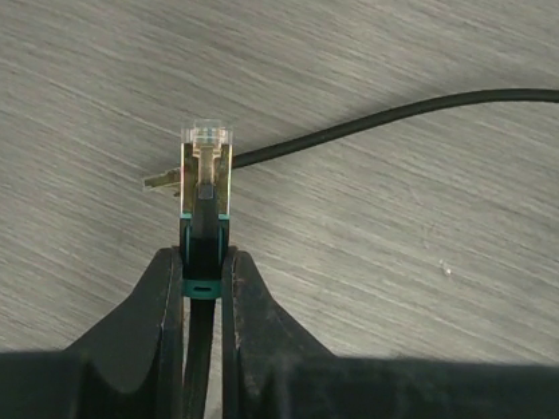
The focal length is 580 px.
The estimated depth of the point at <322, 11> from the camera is 304 mm.
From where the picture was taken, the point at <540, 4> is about 308 mm away.
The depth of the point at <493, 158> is 314 mm.
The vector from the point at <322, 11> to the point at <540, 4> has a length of 110 mm.
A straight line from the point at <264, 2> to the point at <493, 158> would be 144 mm long.
